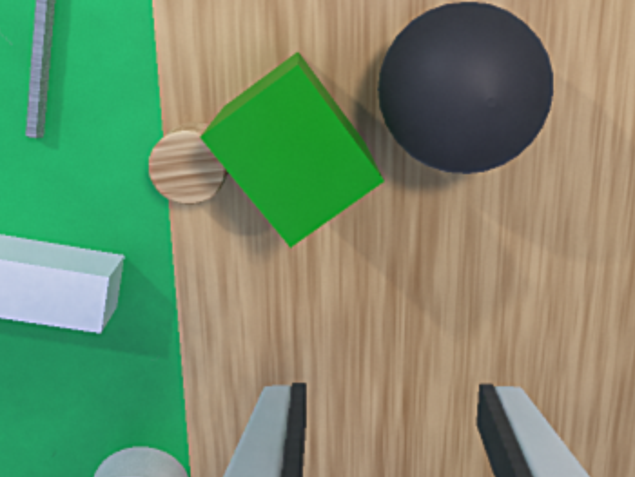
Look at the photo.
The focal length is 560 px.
more distant: the cylinder at column 185, row 165 or the block at column 293, row 151 = cylinder
depth at the ball at column 465, row 87 (centimetres) = 18.0
measured depth of pixel column 576, row 223 (centimetres) = 27.3
measured depth of pixel column 287, row 131 (centimetres) = 18.7
greater camera distance (pixel column 124, row 318, pixel column 222, row 140) = pixel column 124, row 318
pixel column 374, row 363 depth from viewpoint (centimetres) = 29.9
pixel column 394, row 291 depth value (centimetres) = 28.3
